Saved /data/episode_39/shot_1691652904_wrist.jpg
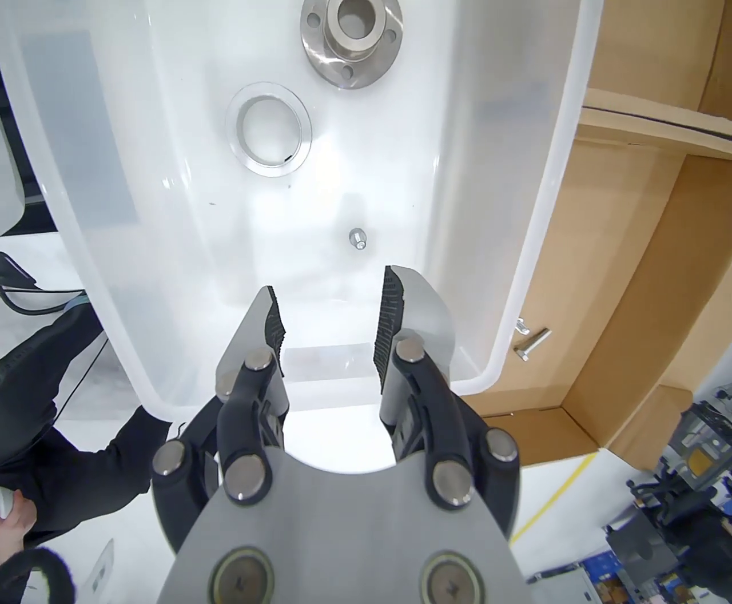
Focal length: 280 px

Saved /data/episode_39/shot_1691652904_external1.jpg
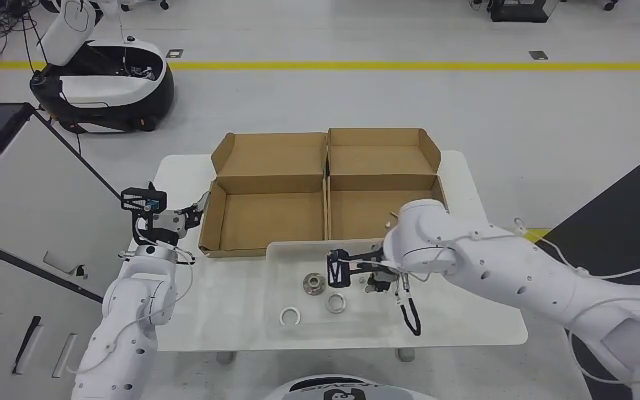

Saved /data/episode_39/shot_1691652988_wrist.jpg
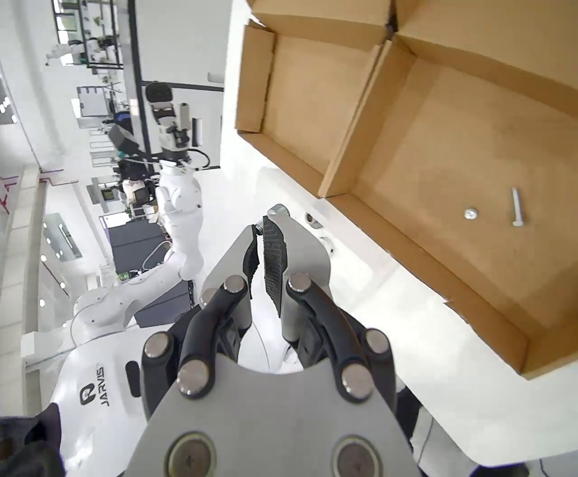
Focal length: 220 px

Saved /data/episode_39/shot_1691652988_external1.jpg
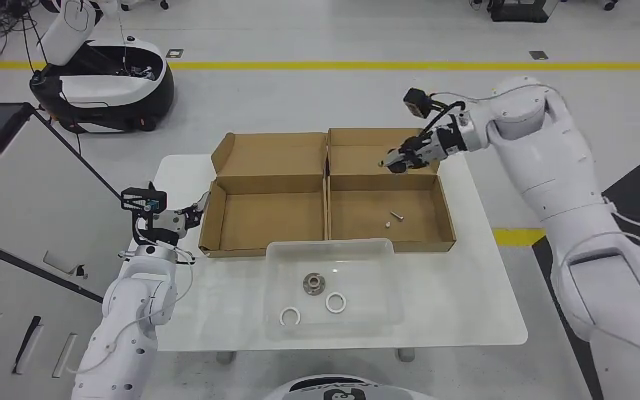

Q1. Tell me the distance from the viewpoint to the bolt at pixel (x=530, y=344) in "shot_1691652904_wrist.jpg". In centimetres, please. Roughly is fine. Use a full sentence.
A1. The camera sees the bolt at pixel (x=530, y=344) in "shot_1691652904_wrist.jpg" at a depth of 27 cm.

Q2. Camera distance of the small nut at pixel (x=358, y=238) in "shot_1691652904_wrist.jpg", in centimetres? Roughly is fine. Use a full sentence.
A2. The depth of the small nut at pixel (x=358, y=238) in "shot_1691652904_wrist.jpg" is 20 cm.

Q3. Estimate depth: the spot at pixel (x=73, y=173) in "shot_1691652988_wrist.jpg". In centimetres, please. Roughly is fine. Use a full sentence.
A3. In camera coordinates, the spot at pixel (x=73, y=173) in "shot_1691652988_wrist.jpg" has a depth of 522 cm.

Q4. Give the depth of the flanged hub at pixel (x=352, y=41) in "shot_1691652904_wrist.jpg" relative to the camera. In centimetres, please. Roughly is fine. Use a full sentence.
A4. Relative to the camera, the flanged hub at pixel (x=352, y=41) in "shot_1691652904_wrist.jpg" sits at a depth of 13 cm.

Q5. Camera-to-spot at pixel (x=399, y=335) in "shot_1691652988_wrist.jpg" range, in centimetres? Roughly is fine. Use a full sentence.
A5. The image puts the spot at pixel (x=399, y=335) in "shot_1691652988_wrist.jpg" at a depth of 37 cm.

